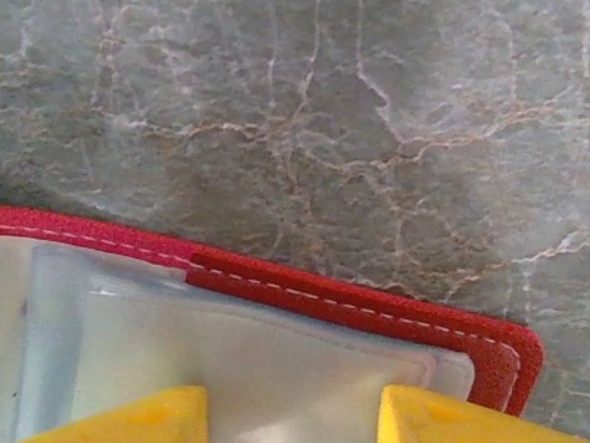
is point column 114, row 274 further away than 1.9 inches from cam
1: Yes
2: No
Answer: 1: Yes
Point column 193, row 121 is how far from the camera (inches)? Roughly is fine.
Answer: 3 inches
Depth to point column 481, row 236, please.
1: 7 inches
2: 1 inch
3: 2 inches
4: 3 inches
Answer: 4: 3 inches
